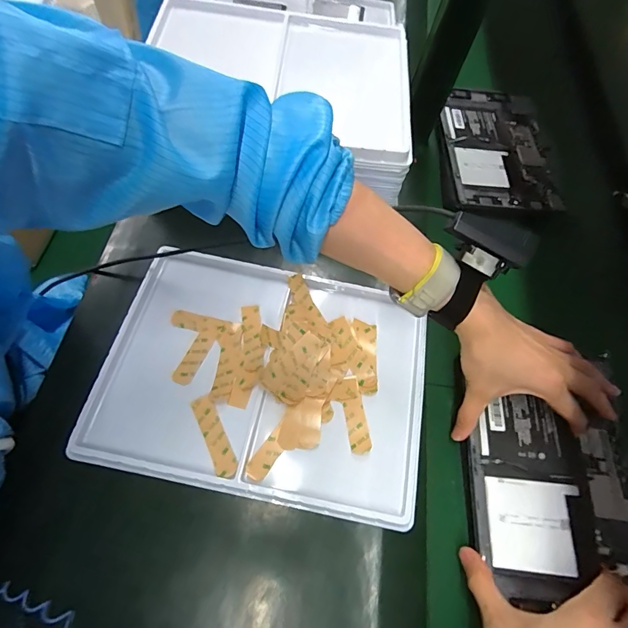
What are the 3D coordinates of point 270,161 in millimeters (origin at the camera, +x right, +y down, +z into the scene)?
(-30, -106, 274)

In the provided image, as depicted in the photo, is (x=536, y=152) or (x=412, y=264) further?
(x=536, y=152)

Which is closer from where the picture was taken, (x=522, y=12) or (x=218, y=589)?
(x=218, y=589)

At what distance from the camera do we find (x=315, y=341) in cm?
42.4

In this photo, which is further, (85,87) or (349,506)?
(349,506)

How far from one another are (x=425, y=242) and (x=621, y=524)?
323mm

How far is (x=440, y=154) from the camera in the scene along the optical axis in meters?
0.585

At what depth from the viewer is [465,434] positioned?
15.30 inches

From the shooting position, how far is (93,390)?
39.1cm

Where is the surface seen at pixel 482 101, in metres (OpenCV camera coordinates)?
(0.274, -0.345, 0.644)

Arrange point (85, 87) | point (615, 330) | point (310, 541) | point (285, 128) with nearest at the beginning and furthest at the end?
point (85, 87) < point (285, 128) < point (310, 541) < point (615, 330)

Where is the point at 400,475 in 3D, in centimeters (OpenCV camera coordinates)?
(8.3, 15.4, 38.0)

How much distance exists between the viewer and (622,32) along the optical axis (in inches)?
41.62

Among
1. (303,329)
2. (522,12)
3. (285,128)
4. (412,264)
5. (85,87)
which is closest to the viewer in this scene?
(85,87)

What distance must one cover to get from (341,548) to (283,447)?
0.101m

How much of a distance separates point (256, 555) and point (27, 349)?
0.328 metres

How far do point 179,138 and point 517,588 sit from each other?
439mm

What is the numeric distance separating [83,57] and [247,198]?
11.9 cm

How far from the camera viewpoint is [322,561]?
1.143 feet

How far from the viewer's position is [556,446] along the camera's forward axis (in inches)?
15.32

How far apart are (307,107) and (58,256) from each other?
0.485m

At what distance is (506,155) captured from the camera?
581 mm

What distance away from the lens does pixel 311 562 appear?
348 millimetres
